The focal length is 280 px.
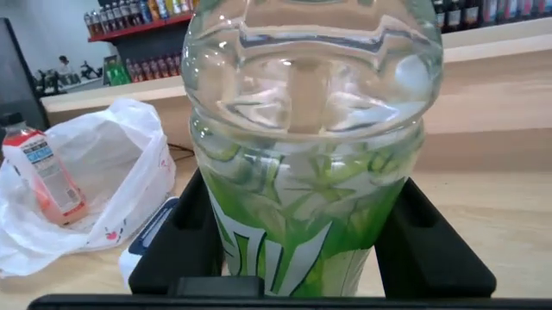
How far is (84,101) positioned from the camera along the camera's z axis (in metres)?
0.67

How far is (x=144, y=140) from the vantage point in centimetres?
55.8

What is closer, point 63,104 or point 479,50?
point 479,50

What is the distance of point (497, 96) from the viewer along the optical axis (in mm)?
472

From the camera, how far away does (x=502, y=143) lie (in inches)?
18.35

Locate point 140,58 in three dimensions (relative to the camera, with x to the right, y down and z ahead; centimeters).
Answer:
(-107.4, -78.5, 227.0)

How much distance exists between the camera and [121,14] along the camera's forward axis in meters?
2.00

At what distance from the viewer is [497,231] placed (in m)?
0.33

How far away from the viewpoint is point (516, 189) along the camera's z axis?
37.5 centimetres

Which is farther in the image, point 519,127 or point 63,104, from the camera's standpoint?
point 63,104

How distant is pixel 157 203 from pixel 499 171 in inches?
21.20

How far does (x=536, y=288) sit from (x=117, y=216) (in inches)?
20.29

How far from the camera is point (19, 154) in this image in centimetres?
45.7

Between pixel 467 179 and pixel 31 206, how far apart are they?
718 mm

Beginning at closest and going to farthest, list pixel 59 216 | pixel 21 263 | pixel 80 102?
pixel 21 263 < pixel 59 216 < pixel 80 102

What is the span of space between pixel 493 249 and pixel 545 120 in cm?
31.6

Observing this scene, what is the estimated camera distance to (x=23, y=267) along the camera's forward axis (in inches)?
15.92

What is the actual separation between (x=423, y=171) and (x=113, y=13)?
2.31 metres

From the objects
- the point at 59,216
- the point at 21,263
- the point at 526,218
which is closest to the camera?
the point at 526,218

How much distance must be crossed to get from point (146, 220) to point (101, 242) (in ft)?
0.23

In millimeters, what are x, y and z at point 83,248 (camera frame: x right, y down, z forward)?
(-282, 139, 418)

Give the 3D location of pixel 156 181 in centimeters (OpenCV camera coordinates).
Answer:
(-19.7, 4.4, 47.7)

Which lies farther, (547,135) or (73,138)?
(73,138)
